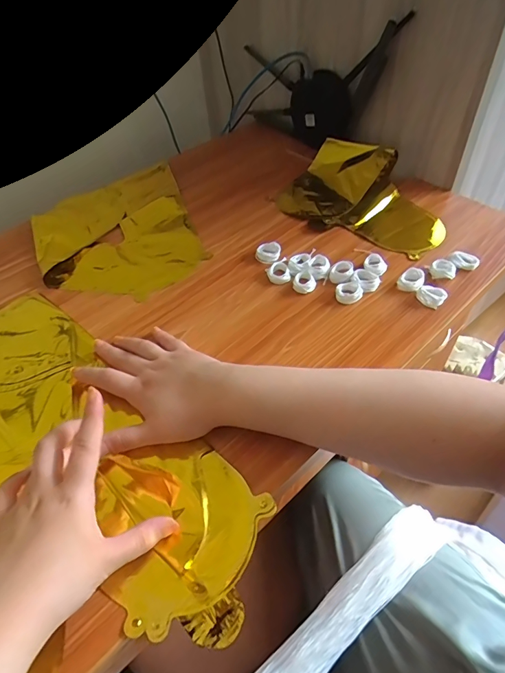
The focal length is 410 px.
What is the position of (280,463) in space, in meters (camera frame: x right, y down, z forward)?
(0.024, 0.109, 0.357)

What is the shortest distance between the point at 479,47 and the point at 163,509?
2.016ft

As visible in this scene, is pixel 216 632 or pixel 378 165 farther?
pixel 378 165

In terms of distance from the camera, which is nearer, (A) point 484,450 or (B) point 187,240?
(A) point 484,450

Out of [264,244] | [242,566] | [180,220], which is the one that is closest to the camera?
[242,566]

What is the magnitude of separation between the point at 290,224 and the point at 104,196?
1.013 ft

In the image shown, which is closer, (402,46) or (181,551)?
(181,551)

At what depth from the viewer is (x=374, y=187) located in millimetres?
624

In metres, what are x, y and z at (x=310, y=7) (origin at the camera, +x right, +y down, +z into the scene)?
(0.088, -0.497, 0.622)

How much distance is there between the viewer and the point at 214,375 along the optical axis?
0.365 meters

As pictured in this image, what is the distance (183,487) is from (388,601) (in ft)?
0.931

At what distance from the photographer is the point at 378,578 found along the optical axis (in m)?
0.461

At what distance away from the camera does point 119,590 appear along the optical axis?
0.304 metres

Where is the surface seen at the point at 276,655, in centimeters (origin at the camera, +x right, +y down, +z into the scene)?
(2.5, 33.6, 43.5)

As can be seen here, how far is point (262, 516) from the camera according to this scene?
0.327m

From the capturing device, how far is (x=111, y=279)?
53.2 centimetres

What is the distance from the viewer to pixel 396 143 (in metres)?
0.646

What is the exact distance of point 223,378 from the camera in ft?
1.185

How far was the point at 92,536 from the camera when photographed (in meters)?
0.292

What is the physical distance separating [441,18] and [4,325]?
0.640 metres

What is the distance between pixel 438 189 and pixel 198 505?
56.9 cm

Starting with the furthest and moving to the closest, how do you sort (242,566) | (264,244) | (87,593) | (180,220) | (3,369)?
1. (180,220)
2. (264,244)
3. (3,369)
4. (242,566)
5. (87,593)

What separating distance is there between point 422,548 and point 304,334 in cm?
30.0
